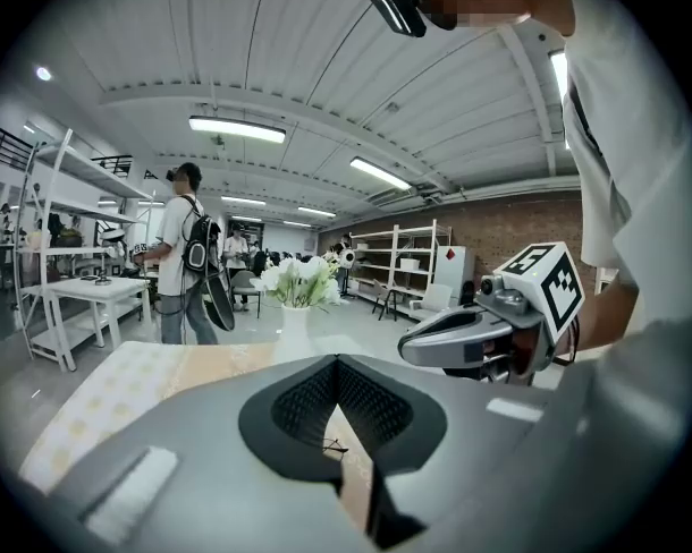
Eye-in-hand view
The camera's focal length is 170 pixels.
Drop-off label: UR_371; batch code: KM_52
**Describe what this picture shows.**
A fisheye view past gripper jaws shows a table with white flowers in a large bright room, with shelves and several people around.

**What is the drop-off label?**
UR_371

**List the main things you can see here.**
Gripper jaws, flowers, vase, table, shelves, chairs, people, backpack, ceiling lights

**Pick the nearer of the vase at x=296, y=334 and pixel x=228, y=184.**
The vase at x=296, y=334.

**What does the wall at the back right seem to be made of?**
It seems to be made of brick.

